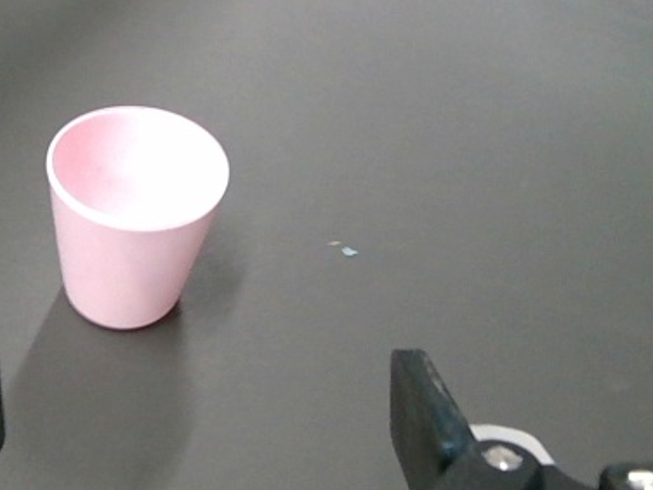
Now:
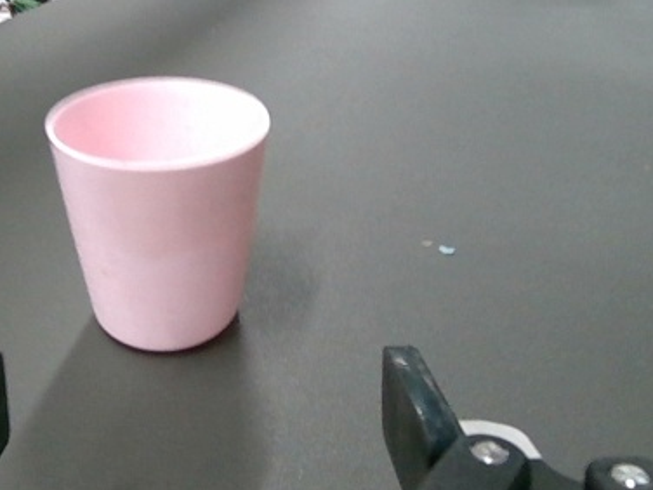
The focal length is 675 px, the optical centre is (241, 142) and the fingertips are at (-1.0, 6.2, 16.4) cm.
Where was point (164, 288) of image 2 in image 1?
[127, 289]
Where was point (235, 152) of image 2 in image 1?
[200, 215]
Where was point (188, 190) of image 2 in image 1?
[160, 241]
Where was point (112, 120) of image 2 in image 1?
[100, 156]
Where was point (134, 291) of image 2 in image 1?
[103, 290]
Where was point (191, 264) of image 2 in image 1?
[151, 276]
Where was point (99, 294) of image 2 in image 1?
[74, 287]
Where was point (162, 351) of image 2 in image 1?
[119, 329]
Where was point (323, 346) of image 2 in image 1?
[243, 335]
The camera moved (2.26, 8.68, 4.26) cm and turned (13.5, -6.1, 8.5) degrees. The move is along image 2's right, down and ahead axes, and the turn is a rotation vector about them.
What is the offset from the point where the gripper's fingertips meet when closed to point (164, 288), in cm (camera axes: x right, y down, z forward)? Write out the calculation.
Same point in image 1: (127, 289)
Lens distortion: small
Without the rotation = (127, 289) rotated by (-13.5, 6.1, -8.5) degrees = (230, 476)
Parallax in y = 476 − 288 = 188 px
Pixels from centre = 476 − 142 = 334 px
Depth = (focal length × move down − pixels from centre × move ahead) / parallax = (675 × 8.68 − 334 × 4.26) / 188 = (5859 − 1422.84) / 188 = 4436.16 / 188 = 23.6 cm
Right of the camera = (x − centre x) × depth / focal length = (164 − 241) × 23.6 / 675 = -2.7 cm
Down from the camera = (y − centre y) × depth / focal length = (288 − 142) × 23.6 / 675 = 5.1 cm
From the fingertips = (right, down, depth) − fingertips = (-2.7, 5.1, 23.6) − (-1.0, 6.2, 16.4) = (-1.7, -1.1, 7.2) cm
Would the fingertips close on that exact spot? no
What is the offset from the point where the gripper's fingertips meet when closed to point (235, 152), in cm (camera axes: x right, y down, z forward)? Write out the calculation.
Same point in image 1: (200, 215)
Lens distortion: small
Without the rotation = (200, 215) rotated by (-13.5, 6.1, -8.5) degrees = (296, 383)
Parallax in y = 383 − 152 = 231 px
Pixels from centre = 383 − 142 = 241 px
Depth = (focal length × move down − pixels from centre × move ahead) / parallax = (675 × 8.68 − 241 × 4.26) / 231 = (5859 − 1026.66) / 231 = 4832.34 / 231 = 20.9 cm
Right of the camera = (x − centre x) × depth / focal length = (235 − 241) × 20.9 / 675 = -0.2 cm
Down from the camera = (y − centre y) × depth / focal length = (152 − 142) × 20.9 / 675 = 0.3 cm
From the fingertips = (right, down, depth) − fingertips = (-0.2, 0.3, 20.9) − (-1.0, 6.2, 16.4) = (0.8, -5.9, 4.5) cm
Would the fingertips close on that exact spot? no
